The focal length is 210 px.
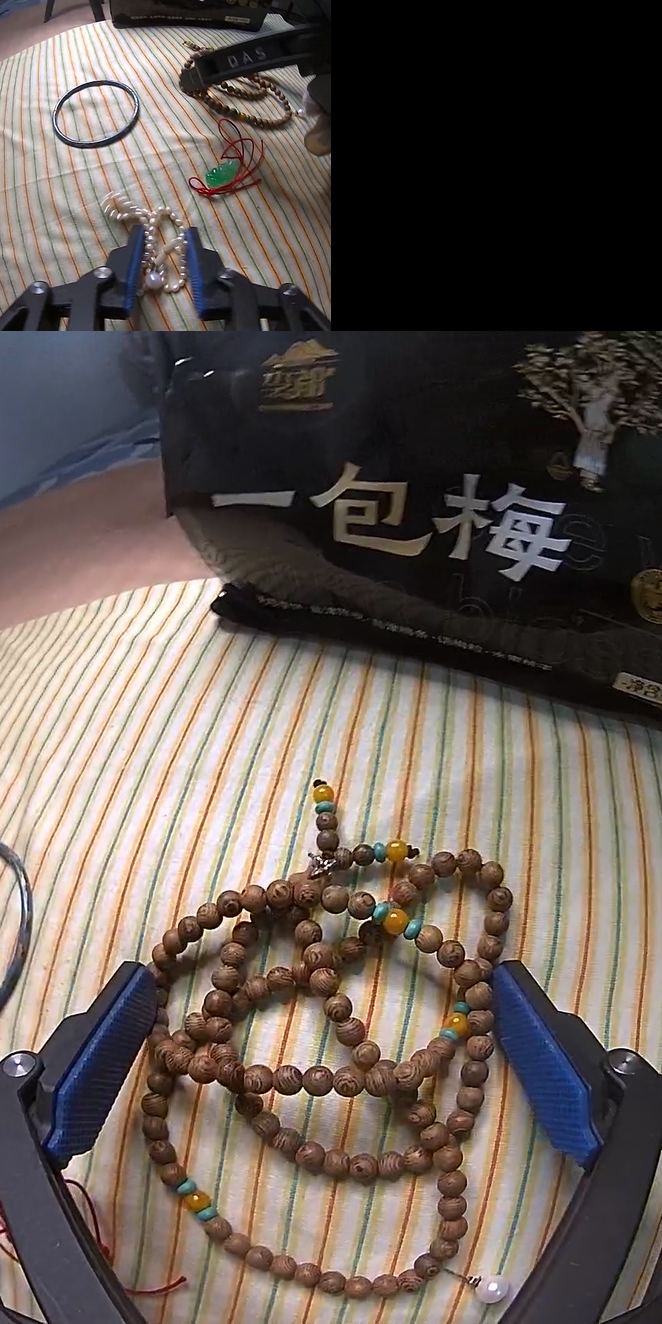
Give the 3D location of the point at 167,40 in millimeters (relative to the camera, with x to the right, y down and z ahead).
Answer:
(2, -146, 219)

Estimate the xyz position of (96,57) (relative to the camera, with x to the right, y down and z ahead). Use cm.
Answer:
(-7.1, -11.4, 19.4)

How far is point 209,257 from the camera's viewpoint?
0.086 meters

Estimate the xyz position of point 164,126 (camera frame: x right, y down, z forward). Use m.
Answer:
(0.000, -0.029, 0.155)

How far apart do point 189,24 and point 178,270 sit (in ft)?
0.953

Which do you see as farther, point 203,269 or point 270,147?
point 270,147

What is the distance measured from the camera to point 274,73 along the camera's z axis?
0.215 meters

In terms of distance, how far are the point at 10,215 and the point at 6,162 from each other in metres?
0.043

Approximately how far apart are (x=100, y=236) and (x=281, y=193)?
0.418 feet

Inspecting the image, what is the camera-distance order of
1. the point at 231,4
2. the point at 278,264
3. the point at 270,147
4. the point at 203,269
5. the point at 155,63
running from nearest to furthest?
the point at 203,269 < the point at 278,264 < the point at 270,147 < the point at 155,63 < the point at 231,4

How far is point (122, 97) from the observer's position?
0.166 metres

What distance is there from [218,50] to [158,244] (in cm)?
11.4

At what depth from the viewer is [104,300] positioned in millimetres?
60

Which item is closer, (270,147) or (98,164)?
(98,164)

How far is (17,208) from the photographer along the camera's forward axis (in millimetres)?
113

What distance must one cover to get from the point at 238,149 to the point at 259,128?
1.35 inches

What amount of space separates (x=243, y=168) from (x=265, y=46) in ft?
0.278

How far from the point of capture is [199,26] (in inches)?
9.90

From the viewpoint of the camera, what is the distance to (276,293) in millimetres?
60

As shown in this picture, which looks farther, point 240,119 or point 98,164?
point 240,119

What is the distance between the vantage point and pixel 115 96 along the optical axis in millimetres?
166

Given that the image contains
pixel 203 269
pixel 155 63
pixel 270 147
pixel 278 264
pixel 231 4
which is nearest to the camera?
pixel 203 269

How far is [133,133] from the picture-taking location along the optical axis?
0.149 meters
